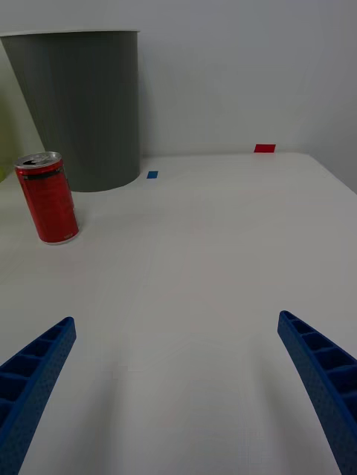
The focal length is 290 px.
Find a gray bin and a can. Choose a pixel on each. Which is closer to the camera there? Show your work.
Gray bin: at (85, 99), depth: about 41.3 cm
Can: at (44, 185), depth: about 32.3 cm
Compare the depths: 32.3 < 41.3
Closer to the camera: can
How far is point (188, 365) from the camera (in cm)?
22.5
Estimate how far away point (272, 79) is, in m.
0.56
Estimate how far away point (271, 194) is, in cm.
47.1
